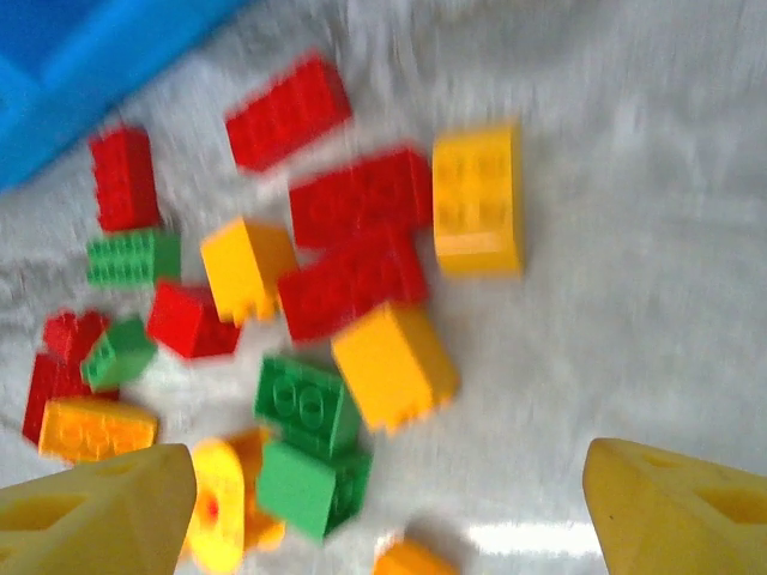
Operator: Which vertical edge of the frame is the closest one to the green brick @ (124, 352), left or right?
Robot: left
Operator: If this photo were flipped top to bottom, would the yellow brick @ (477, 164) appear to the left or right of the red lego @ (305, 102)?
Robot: right
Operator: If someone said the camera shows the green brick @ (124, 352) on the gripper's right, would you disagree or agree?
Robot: disagree
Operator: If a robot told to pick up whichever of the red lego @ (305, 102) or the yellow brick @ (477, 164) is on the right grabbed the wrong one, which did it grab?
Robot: the red lego
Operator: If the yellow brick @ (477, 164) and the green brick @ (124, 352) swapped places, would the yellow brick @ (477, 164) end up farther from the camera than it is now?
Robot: yes
